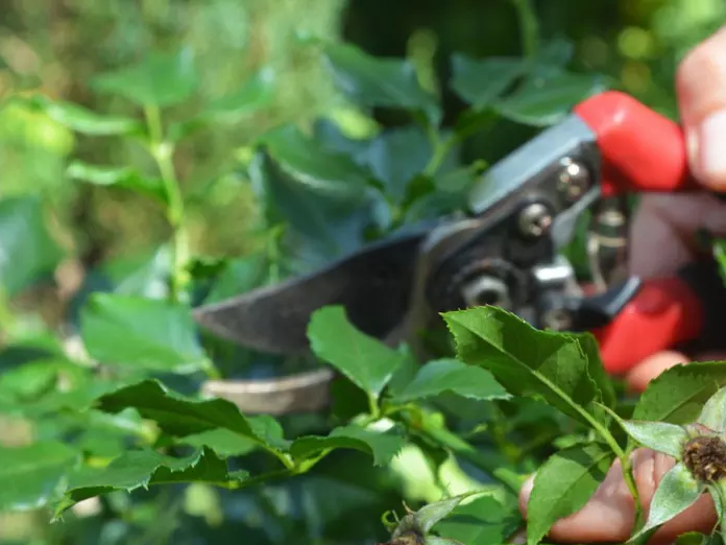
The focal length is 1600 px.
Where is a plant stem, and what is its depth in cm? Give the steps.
Position in the image: (172, 199)
Edges: (153, 105), (183, 298)
Span in the image = sqrt((183 - 153)^2 + (298 - 105)^2) = 195 px
True span ≈ 5.7 cm
Depth = focal length * true span / span in the image = 1600 * 5.7 / 195 = 46.8 cm
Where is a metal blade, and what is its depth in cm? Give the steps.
Position in the image: (335, 284)
Edges: (212, 332), (414, 267)
Span in the image = sqrt((414 - 212)^2 + (332 - 267)^2) = 212 px
True span ≈ 5.8 cm
Depth = focal length * true span / span in the image = 1600 * 5.8 / 212 = 43.8 cm
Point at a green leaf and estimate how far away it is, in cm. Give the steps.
Position in the image: (191, 413)
Edges: (103, 395), (287, 443)
Span in the image = sqrt((287 - 103)^2 + (443 - 395)^2) = 190 px
True span ≈ 4.1 cm
Depth = focal length * true span / span in the image = 1600 * 4.1 / 190 = 34.5 cm
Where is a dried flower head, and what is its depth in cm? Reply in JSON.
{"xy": [707, 463], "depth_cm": 31.7}
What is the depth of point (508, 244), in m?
0.460
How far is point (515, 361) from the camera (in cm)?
32.5
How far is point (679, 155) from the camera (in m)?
0.469
